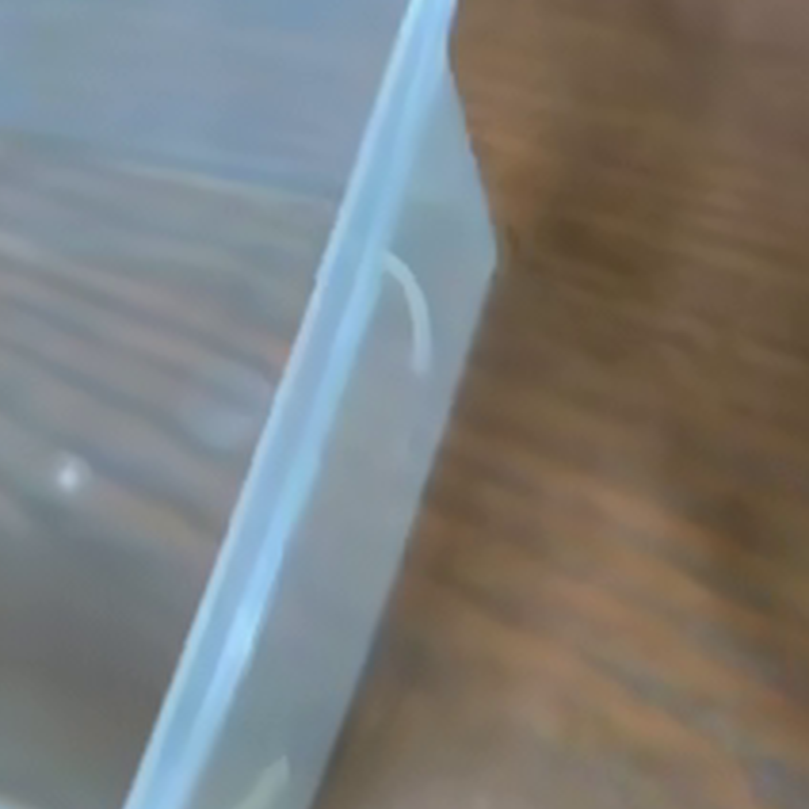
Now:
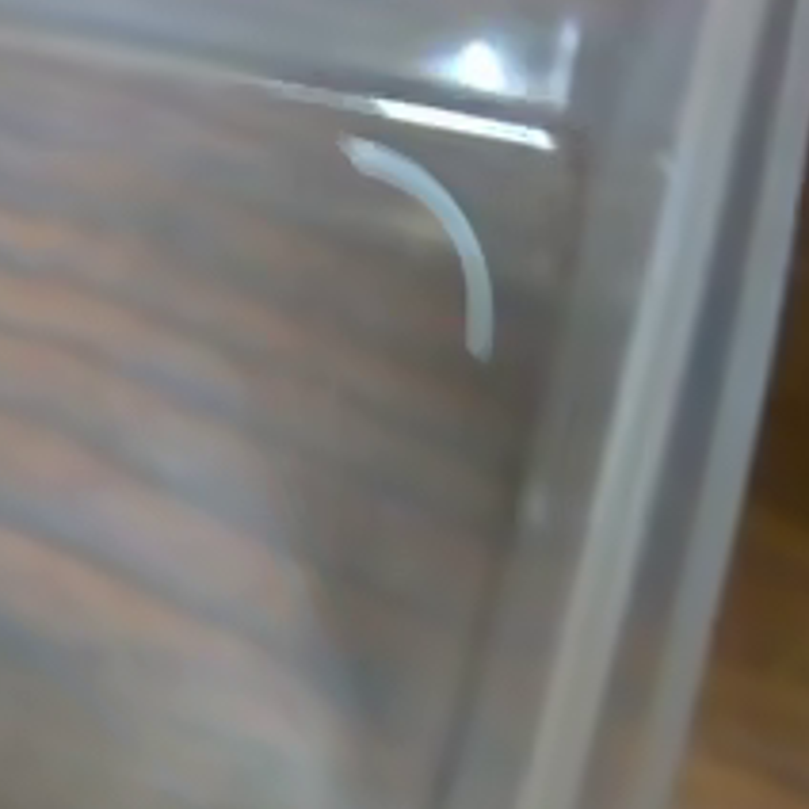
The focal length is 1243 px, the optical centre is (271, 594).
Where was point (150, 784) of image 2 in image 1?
[176, 647]
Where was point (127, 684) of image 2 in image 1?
[170, 582]
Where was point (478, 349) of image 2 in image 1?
[415, 368]
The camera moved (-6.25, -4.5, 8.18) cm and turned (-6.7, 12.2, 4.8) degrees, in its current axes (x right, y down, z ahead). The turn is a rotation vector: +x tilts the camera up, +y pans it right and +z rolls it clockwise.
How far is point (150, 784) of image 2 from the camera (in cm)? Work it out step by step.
Match in image 1: (176, 647)
Lens distortion: small
Without the rotation = (176, 647) rotated by (6.7, -12.2, -4.8) degrees = (-100, 520)
Shift in y = 520 − 784 = -264 px
Pixels from centre = 520 − 594 = -74 px
Depth = (focal length × move down − pixels from centre × move ahead) ÷ shift = (1243 × (-4.5) − (-74) × 8.18) ÷ (-264) = (-5593.5 − (-605.32)) ÷ (-264) = -4988.18 ÷ (-264) = 18.9 cm
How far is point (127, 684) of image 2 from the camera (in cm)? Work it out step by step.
Match in image 1: (170, 582)
Lens distortion: small
Without the rotation = (170, 582) rotated by (6.7, -12.2, -4.8) degrees = (-114, 452)
Shift in x = -114 − 127 = -241 px
Pixels from centre = -114 − 271 = -385 px
Depth = (focal length × move right − pixels from centre × move ahead) ÷ shift = (1243 × (-6.25) − (-385) × 8.18) ÷ (-241) = (-7768.75 − (-3149.3)) ÷ (-241) = -4619.45 ÷ (-241) = 19.2 cm
